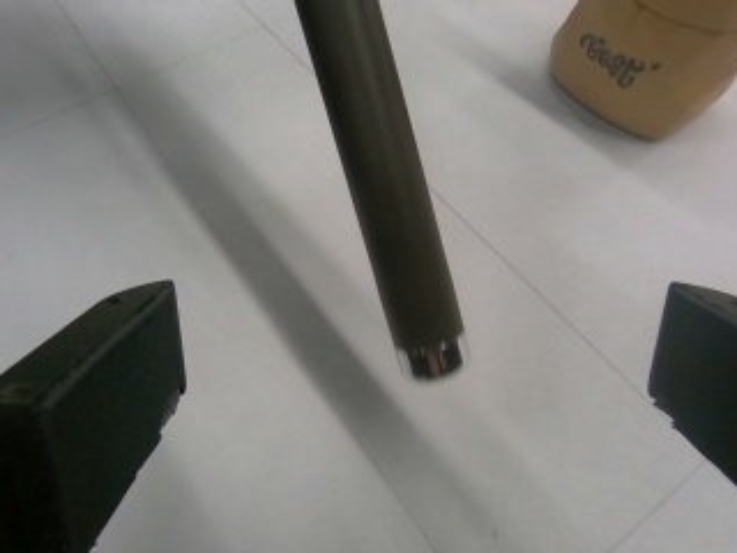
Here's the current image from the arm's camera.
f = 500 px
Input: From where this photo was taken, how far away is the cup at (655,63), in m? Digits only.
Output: 0.209
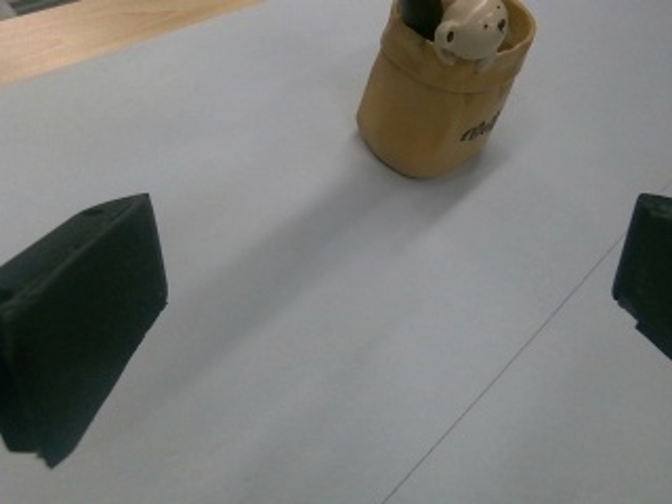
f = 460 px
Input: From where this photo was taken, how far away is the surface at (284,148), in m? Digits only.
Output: 0.267
